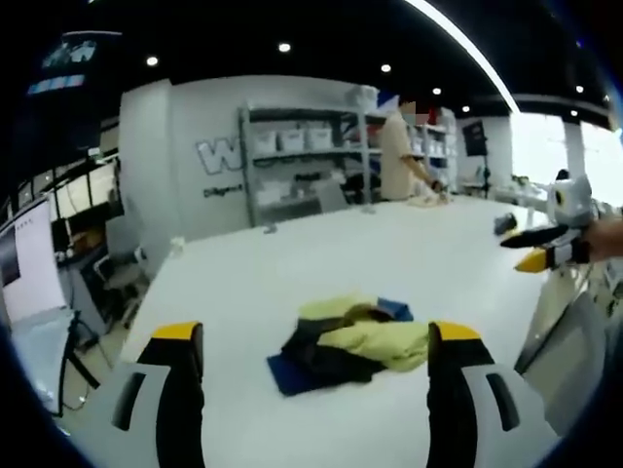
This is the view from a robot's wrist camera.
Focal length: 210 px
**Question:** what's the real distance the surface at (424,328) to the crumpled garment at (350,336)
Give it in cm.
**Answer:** Approximately 13.6 centimeters.

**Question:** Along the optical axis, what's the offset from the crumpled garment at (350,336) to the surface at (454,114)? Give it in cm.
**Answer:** by 358.7 centimeters

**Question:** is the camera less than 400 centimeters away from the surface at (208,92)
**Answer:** Yes

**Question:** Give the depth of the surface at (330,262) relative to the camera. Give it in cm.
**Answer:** That's 64.9 centimeters.

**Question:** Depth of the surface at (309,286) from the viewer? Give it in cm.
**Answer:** Around 52.6 centimeters.

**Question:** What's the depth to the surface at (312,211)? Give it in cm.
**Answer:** It's 289.5 centimeters away.

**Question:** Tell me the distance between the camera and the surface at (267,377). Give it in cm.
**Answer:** Estimated at 26.4 centimeters.

